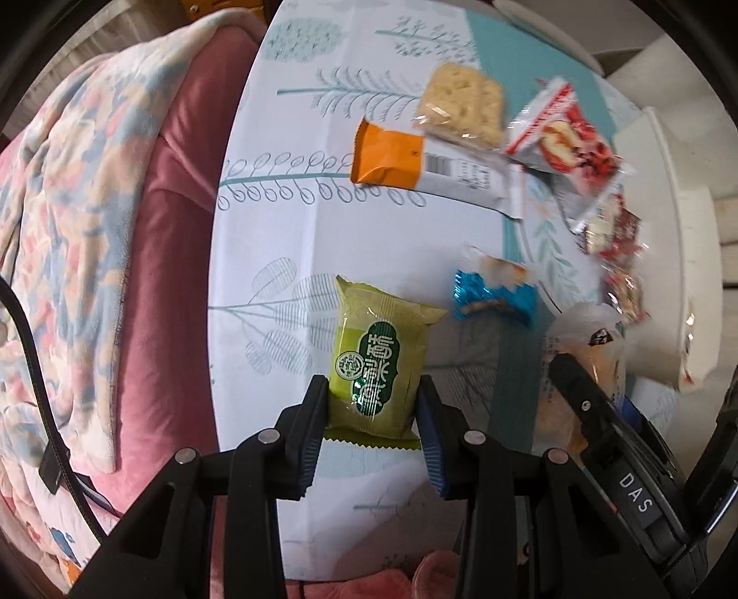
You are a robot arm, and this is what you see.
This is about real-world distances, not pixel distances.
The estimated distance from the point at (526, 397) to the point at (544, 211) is 15.7 cm.
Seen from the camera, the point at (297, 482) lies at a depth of 6.4 cm.
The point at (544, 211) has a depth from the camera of 19.6 cm.
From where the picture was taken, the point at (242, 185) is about 17.2 cm away.
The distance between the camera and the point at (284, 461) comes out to 7.0 cm.
